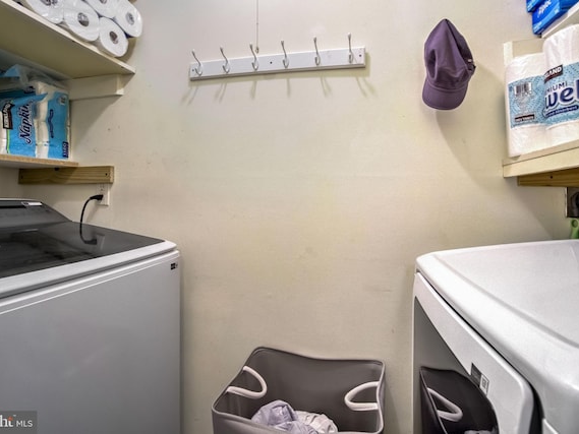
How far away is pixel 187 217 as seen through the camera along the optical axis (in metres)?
1.21

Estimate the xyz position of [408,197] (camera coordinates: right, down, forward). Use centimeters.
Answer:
(43, -7, 104)

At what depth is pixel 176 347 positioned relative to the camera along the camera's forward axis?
1.09 metres

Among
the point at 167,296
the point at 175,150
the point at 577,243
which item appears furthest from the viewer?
the point at 175,150

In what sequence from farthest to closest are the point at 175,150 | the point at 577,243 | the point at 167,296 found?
the point at 175,150
the point at 167,296
the point at 577,243

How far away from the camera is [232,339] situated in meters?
1.17

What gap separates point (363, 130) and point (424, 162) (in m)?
0.25

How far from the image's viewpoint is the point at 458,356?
465 millimetres

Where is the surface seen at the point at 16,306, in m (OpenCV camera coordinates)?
(-0.52, 0.17, 0.55)

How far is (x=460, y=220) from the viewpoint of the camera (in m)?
1.01

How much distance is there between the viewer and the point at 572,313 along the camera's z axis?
1.25ft

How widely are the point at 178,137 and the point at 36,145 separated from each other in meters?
0.56

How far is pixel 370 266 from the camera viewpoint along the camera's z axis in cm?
107

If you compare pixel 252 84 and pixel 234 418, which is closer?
pixel 234 418

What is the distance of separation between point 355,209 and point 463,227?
1.24ft

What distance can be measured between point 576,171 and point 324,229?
81cm

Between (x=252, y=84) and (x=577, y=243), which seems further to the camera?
(x=252, y=84)

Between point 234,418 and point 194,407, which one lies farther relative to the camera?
point 194,407

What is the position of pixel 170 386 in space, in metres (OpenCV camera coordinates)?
(-0.43, 0.61, 1.04)

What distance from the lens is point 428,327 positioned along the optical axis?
0.70 meters

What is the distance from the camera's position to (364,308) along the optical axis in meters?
1.07

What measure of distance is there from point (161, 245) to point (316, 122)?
2.42 feet

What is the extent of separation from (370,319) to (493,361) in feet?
2.40
